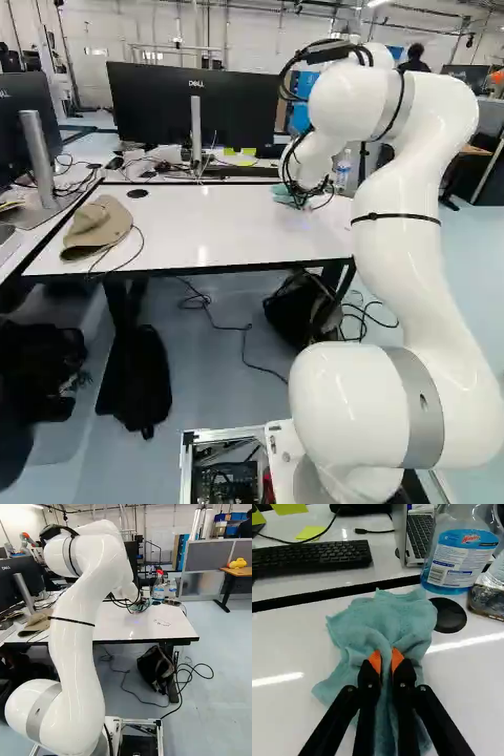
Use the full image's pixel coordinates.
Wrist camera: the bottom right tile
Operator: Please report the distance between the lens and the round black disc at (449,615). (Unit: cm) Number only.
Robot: 25.0
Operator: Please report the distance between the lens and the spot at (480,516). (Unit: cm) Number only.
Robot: 17.5
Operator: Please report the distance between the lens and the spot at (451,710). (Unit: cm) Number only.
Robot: 17.0
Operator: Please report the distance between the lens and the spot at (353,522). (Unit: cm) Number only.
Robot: 48.6
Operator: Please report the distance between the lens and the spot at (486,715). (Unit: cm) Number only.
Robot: 16.3
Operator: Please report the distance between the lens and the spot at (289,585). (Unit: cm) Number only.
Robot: 31.8
